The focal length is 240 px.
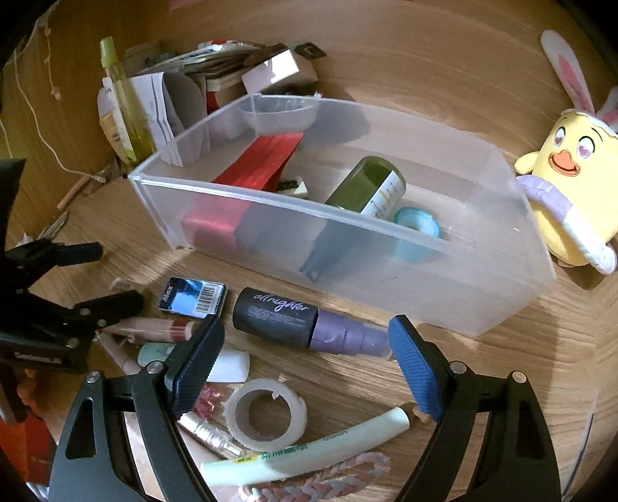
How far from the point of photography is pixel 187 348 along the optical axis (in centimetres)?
7.7

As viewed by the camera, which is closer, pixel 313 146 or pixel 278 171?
pixel 278 171

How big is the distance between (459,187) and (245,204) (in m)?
0.213

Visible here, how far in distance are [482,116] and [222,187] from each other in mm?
319

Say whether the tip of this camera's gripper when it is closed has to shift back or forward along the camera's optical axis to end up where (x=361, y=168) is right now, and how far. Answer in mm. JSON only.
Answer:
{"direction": "forward", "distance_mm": 27}

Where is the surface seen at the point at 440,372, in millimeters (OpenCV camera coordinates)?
(47, 40, 66)

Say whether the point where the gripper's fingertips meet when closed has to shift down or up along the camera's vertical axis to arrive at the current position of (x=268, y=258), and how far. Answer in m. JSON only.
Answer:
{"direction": "up", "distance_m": 0.035}

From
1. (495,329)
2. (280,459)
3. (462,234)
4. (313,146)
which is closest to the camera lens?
(280,459)

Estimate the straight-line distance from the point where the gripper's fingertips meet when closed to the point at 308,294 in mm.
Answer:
29

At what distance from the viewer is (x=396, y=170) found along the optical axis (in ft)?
0.478

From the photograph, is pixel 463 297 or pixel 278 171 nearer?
pixel 463 297

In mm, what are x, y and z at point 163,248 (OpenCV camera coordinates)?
(-124, -7, 184)

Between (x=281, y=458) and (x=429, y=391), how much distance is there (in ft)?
0.238

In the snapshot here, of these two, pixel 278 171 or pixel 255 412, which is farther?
pixel 278 171

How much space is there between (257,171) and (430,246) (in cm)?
14.6

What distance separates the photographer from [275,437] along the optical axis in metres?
0.100

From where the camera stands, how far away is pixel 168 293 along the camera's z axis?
0.487 ft

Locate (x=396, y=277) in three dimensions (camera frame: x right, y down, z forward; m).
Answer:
(0.045, 0.010, 0.111)

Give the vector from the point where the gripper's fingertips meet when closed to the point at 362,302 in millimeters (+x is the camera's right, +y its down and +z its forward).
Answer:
(35, -7, 17)

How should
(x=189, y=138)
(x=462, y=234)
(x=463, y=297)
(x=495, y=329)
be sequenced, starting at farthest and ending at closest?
(x=462, y=234) → (x=189, y=138) → (x=495, y=329) → (x=463, y=297)

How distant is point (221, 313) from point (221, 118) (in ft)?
0.545

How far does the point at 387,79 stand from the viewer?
22.8 cm

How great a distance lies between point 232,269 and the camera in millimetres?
169

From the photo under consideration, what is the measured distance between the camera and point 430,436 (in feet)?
0.307

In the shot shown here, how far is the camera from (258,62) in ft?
0.667

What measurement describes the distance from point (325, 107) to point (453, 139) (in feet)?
0.406

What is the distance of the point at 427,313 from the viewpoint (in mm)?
128
